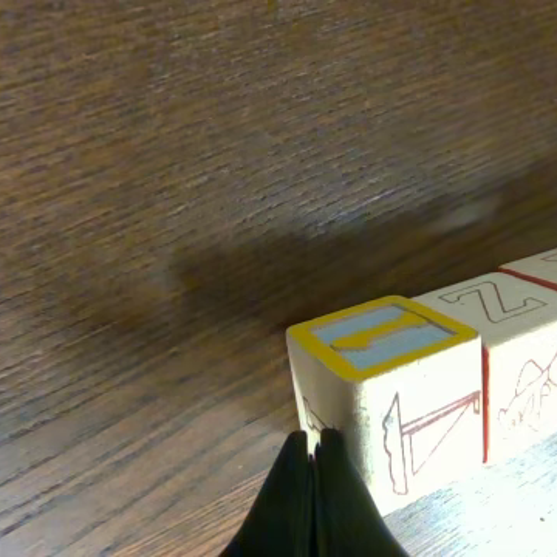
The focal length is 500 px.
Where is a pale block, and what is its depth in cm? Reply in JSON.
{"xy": [384, 356], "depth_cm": 9.0}
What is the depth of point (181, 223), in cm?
9.7
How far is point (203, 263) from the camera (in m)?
0.101
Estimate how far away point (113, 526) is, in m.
0.105
